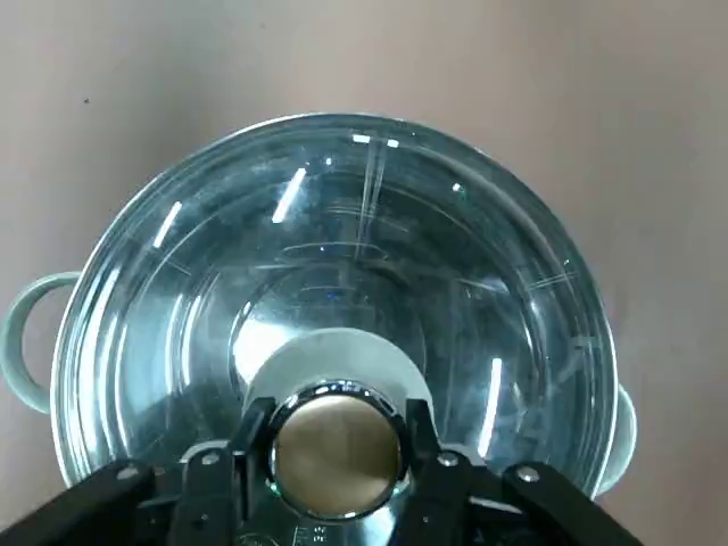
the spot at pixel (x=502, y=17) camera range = 33.6 cm
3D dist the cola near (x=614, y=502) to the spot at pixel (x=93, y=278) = Not in frame
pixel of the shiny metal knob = (x=338, y=445)
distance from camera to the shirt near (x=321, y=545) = No shirt in this image
